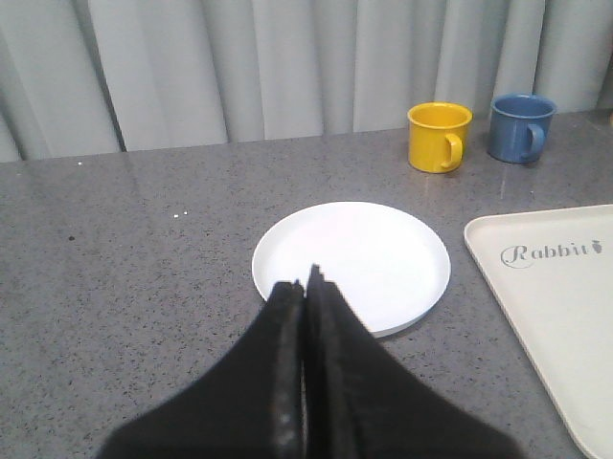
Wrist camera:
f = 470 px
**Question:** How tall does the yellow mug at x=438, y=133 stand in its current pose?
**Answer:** Its top is 2.6 inches up.

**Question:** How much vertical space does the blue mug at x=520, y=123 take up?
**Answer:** Its top is 2.6 inches up.

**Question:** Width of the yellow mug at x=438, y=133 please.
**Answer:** Around 2.6 inches, I'd say.

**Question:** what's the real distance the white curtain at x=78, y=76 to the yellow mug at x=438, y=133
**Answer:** Roughly 18.8 inches in a straight line.

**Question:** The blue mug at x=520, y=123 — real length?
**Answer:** Around 3.6 inches long.

